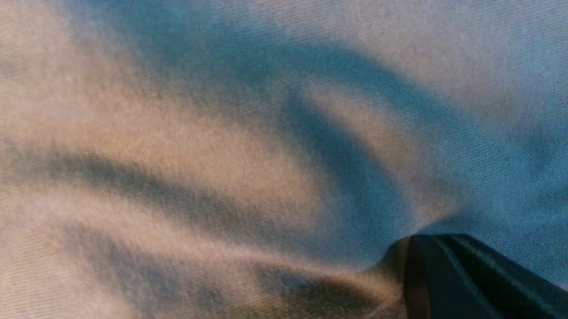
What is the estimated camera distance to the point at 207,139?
3.52 inches

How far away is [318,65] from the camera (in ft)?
0.291

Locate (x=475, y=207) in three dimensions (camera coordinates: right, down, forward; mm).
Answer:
(49, 11, 104)

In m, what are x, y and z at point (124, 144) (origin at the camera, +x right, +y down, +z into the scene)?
(-0.035, -0.004, 0.087)

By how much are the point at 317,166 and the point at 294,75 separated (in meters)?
0.022

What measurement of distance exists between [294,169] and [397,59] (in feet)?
0.113

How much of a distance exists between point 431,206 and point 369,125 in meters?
0.028

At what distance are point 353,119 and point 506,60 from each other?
38 mm

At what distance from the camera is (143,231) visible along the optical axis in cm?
9.1

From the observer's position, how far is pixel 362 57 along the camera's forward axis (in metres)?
0.090

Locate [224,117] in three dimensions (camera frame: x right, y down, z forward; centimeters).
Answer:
(-1.4, -1.0, 8.9)

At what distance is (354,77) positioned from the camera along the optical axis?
0.298 ft

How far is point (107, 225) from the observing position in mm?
90

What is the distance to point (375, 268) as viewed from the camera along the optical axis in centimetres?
10.3

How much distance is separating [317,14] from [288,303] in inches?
2.73

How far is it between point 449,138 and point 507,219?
29mm

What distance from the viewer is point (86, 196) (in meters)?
0.088

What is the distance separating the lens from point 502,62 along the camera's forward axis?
94 mm
